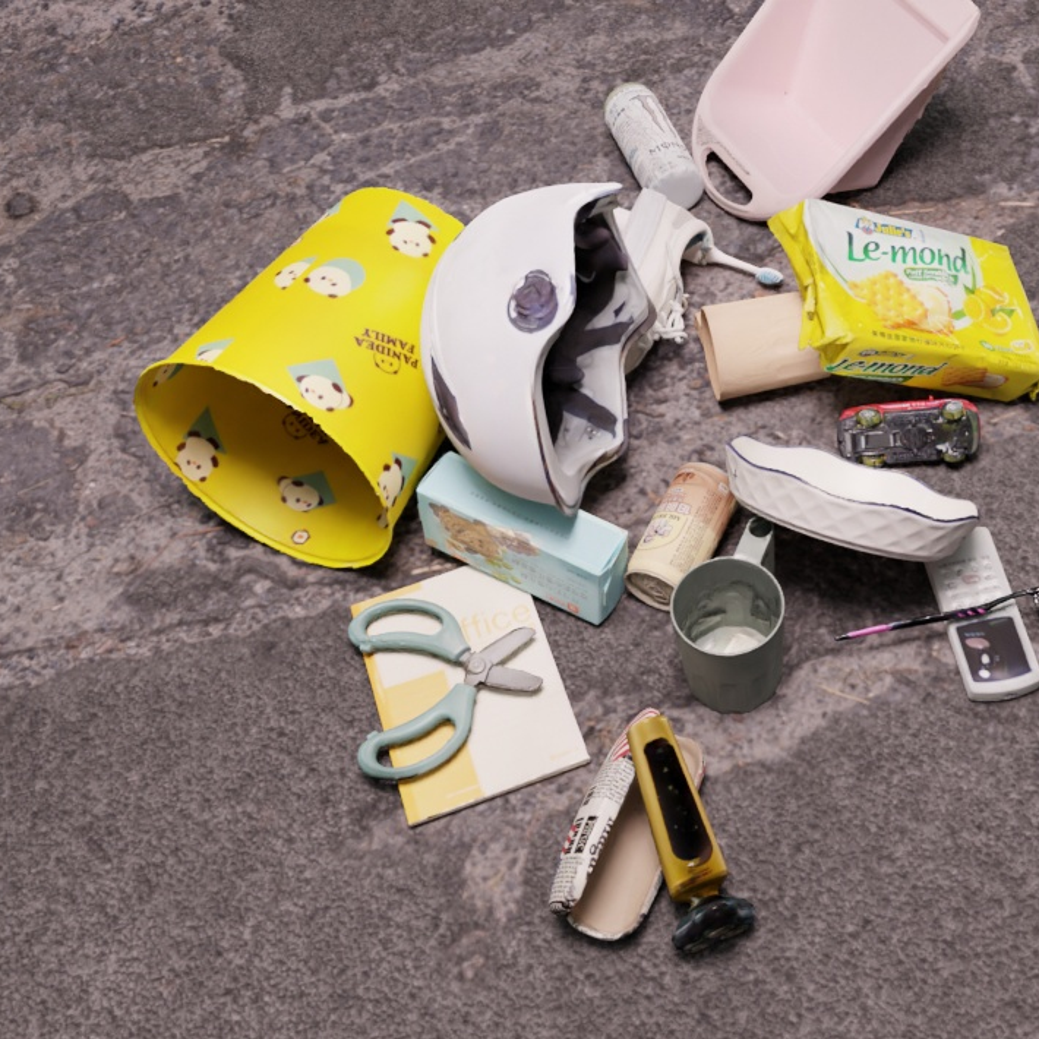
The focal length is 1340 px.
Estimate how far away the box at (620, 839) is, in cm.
95.9
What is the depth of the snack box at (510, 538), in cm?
108.8
